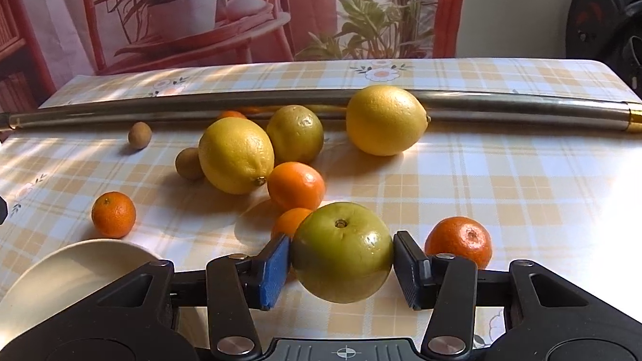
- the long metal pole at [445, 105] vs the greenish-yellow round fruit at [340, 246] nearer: greenish-yellow round fruit
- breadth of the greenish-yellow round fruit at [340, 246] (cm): 3.9
